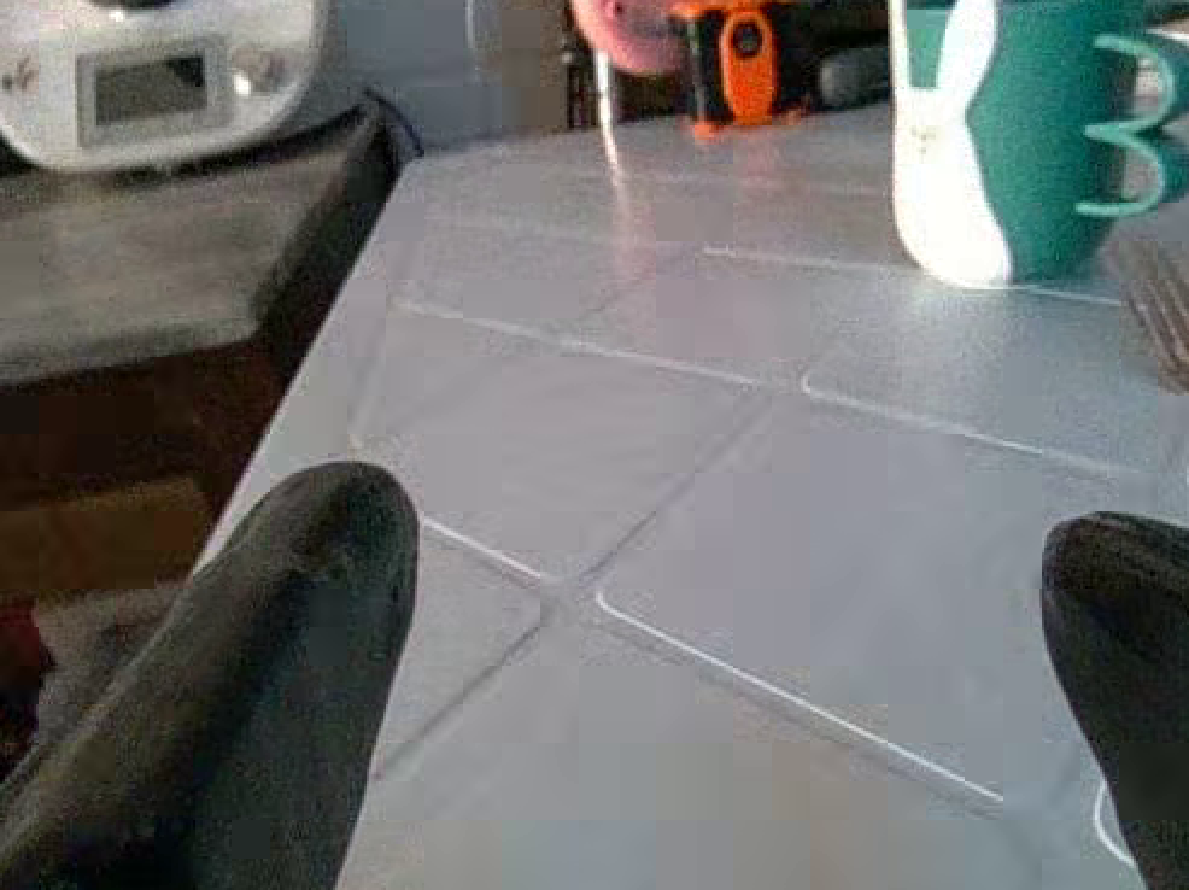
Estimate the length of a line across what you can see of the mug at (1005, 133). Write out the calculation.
True size: about 8.3 cm
Edge pixels: (896, 136), (1159, 129)
Apparent size = sqrt((1159 - 896)^2 + (136 - 129)^2) = 263 px
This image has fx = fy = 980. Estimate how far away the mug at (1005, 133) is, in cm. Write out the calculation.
Depth = focal length * true size / apparent size = 980 * 8.3 / 263 = 30.9 cm
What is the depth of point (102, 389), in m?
0.461
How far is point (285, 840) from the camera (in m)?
0.070
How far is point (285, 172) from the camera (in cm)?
72.2
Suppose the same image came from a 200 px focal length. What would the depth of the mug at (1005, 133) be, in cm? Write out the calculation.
Depth = focal length * true size / apparent size = 200 * 8.3 / 263 = 6.3 cm
